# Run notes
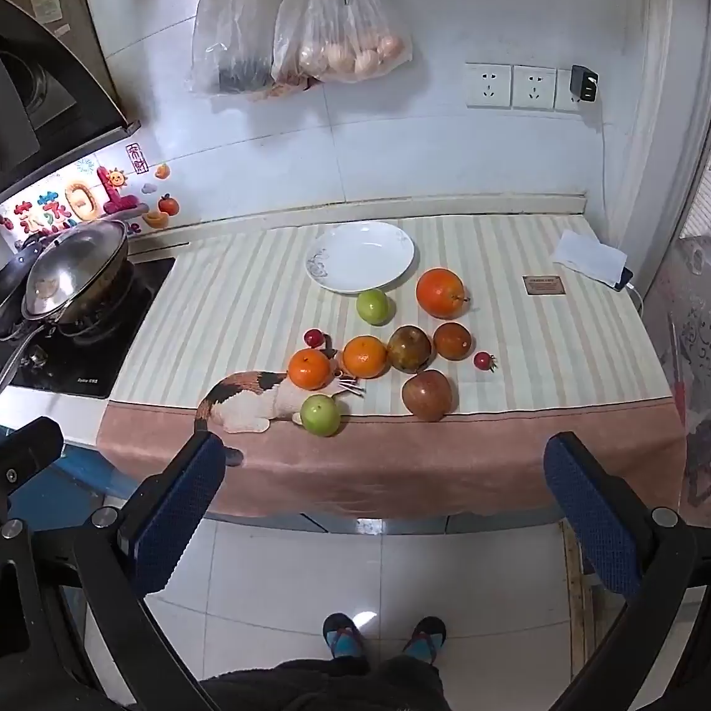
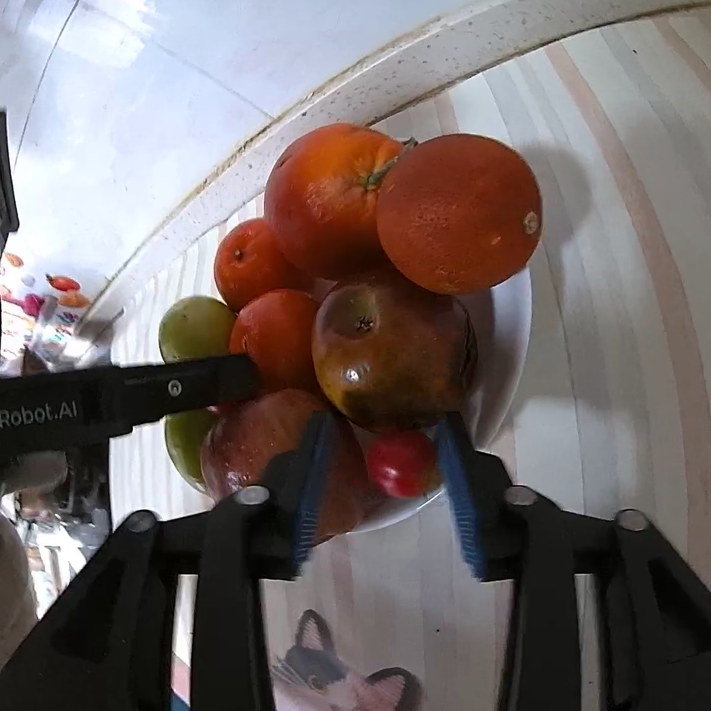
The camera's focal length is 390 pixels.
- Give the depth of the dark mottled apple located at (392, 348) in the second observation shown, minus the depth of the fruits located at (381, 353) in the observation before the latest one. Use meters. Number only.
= -0.429
